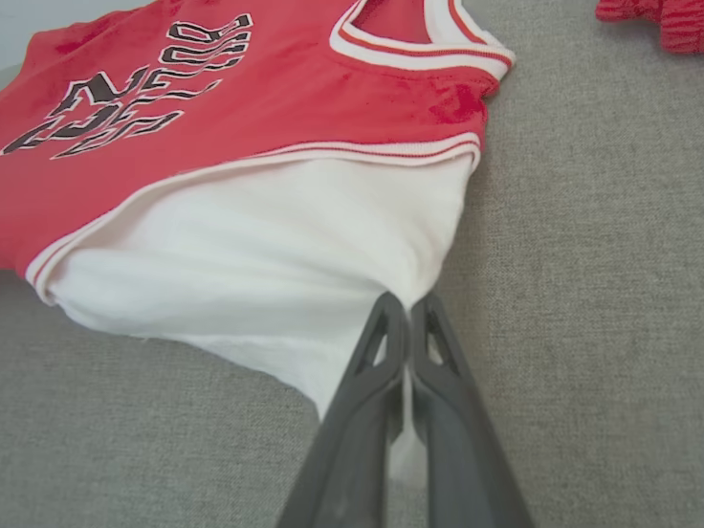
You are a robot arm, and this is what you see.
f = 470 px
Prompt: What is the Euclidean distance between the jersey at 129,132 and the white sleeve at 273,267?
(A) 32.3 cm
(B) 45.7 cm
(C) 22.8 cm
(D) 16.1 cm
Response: D

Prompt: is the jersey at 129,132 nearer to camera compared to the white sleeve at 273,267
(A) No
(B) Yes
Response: A

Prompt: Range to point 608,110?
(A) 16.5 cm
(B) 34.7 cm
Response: A

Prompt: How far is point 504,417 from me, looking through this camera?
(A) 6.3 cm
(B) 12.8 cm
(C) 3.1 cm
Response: B

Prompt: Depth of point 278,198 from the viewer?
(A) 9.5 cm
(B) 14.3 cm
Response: B

